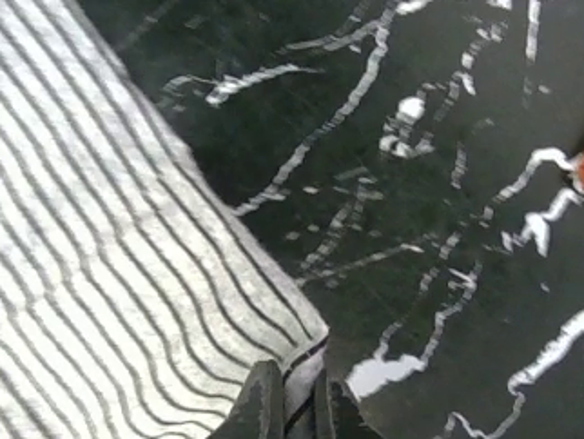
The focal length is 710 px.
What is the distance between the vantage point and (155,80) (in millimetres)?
211

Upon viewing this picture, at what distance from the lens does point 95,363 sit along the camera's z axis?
207 mm

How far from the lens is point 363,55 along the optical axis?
216 millimetres

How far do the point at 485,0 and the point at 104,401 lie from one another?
0.165m

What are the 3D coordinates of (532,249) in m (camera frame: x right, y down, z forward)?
(0.078, 0.010, 0.228)

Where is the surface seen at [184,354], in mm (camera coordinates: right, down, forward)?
(-32, 40, 207)

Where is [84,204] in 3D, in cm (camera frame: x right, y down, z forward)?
(-6.0, -0.4, 20.9)

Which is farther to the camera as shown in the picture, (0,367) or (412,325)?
(412,325)

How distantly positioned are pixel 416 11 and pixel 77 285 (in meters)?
0.129

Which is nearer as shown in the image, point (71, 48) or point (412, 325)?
point (71, 48)

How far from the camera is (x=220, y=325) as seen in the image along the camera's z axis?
0.207 metres

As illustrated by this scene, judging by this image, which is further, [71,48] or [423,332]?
[423,332]

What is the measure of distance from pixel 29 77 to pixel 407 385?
147mm

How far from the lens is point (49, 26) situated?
0.668ft

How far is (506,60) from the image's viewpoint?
0.221 metres

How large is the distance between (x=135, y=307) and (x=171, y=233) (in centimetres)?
2.4

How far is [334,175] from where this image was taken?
0.219 meters

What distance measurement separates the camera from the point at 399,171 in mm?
221

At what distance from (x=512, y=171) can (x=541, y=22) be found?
0.046 metres

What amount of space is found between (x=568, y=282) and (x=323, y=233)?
8.3cm

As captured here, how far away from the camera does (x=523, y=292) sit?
0.751 ft
